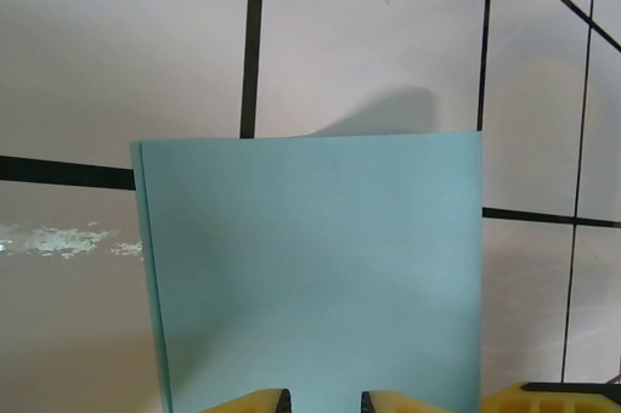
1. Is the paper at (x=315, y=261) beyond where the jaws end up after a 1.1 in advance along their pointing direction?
Yep
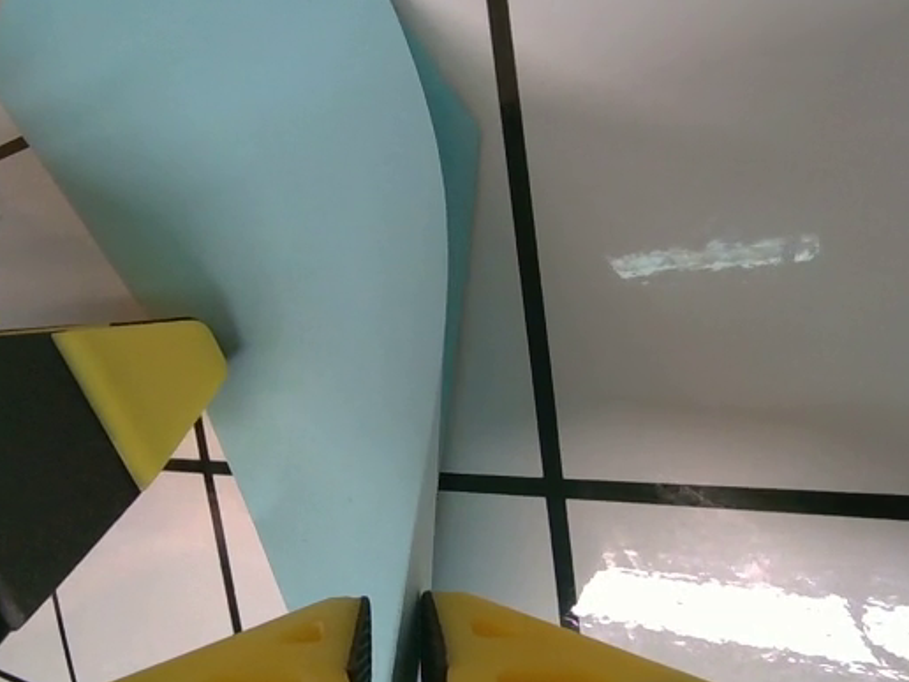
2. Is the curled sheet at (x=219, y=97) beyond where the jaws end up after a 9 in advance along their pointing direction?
Nope
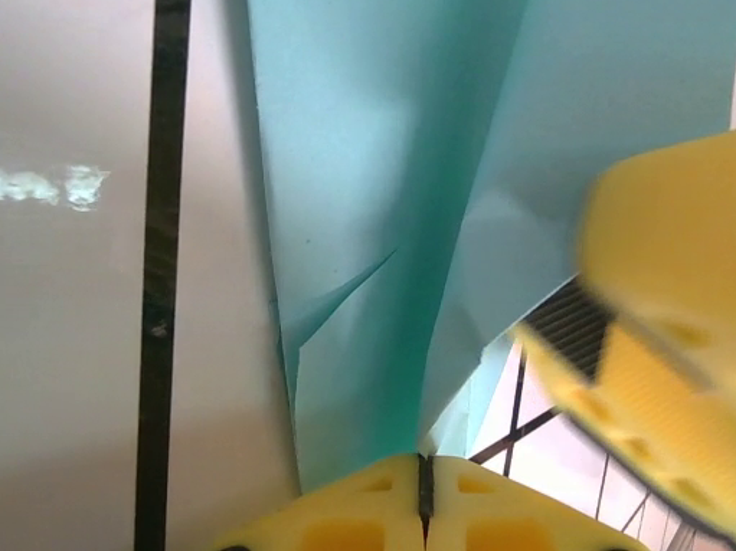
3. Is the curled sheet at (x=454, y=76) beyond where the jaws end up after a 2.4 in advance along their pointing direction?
Nope
